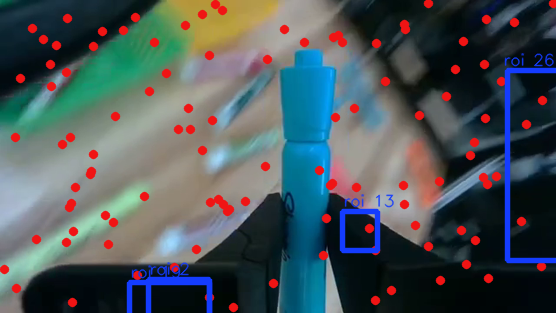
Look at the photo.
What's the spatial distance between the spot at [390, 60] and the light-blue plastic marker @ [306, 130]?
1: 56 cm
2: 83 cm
1
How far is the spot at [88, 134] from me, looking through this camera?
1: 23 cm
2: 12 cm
1
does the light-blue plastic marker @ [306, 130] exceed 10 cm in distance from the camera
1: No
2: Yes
1
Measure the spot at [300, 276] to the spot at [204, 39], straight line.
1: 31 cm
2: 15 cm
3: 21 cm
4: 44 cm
1
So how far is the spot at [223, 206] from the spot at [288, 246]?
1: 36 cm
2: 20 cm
2
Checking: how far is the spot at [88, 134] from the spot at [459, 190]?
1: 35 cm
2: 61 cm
2
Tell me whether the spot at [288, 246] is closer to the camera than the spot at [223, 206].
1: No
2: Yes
2
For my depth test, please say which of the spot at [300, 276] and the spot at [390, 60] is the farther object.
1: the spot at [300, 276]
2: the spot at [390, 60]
2
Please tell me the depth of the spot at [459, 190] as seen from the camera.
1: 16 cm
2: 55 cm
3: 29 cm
2
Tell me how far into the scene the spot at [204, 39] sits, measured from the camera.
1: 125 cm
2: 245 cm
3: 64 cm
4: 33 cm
4
